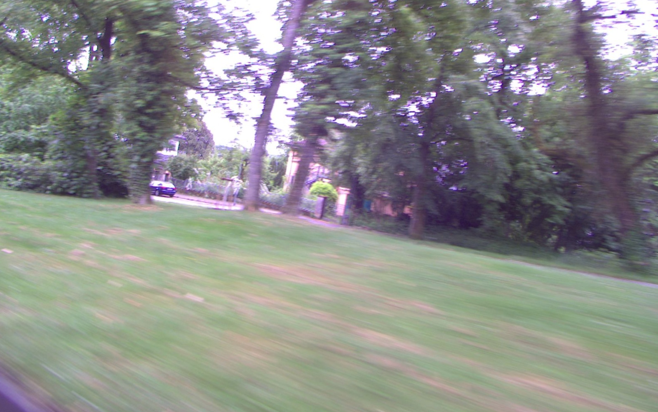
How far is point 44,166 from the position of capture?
16.2 meters

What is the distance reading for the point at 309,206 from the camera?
3611 centimetres

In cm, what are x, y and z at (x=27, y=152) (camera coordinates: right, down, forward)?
(-1310, -225, 1740)

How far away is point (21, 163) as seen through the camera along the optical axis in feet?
51.2

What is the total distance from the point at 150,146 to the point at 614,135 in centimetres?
1614

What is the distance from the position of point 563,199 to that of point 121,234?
75.5 ft

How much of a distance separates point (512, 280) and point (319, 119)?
732cm

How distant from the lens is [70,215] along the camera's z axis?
31.5 feet

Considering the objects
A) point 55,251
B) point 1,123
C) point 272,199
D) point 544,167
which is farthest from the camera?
point 272,199

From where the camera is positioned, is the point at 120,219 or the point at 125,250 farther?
the point at 120,219

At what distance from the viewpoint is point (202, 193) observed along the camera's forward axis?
43231 mm

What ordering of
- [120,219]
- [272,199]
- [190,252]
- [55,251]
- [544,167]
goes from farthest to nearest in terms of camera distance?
[272,199] → [544,167] → [120,219] → [190,252] → [55,251]

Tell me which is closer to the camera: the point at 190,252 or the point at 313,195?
the point at 190,252

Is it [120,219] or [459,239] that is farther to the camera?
[459,239]

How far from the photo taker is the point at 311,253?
287 inches

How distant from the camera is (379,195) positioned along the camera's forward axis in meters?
29.6

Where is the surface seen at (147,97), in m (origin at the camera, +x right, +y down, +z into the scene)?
(-5.42, -3.13, 12.04)

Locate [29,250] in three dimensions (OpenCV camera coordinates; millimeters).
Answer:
(-4342, 622, 5812)

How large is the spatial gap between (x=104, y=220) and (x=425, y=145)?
1662cm

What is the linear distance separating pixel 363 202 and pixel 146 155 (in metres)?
20.4

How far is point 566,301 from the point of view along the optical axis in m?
5.31

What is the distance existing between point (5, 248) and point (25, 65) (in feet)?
36.9

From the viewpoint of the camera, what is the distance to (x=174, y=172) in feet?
154
